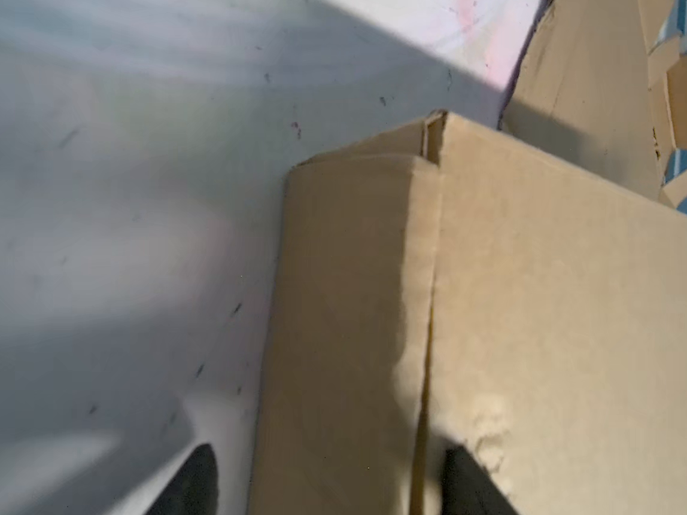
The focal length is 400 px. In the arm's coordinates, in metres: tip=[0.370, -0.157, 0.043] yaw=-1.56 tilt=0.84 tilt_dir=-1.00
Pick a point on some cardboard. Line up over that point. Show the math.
Cardboard: pixel (502, 302)
Going straight down, the gripper lands at: (321, 460)
Offset right in the picture: about 0.031 m
Offset up in the picture: about 0.034 m
Picture right, in the arm's axes = (cos(yaw), sin(yaw)) = (cos(-1.56), sin(-1.56)) = (0.011, -1.000)
Picture up, in the arm's axes = (-sin(yaw), cos(yaw)) = (1.000, 0.011)
Move = offset right * picture right + offset up * picture up = 0.031 * (0.011, -1.000) + 0.034 * (1.000, 0.011) = (0.034, -0.031) m
Goal = tip + move = (0.370, -0.157) + (0.034, -0.031) = (0.404, -0.188) m
Length of the move = sqrt(0.034^2 + (-0.031)^2) = 0.046 m
Lined up before moving (within 0.02 m)? 0.046 >= 0.02, so no
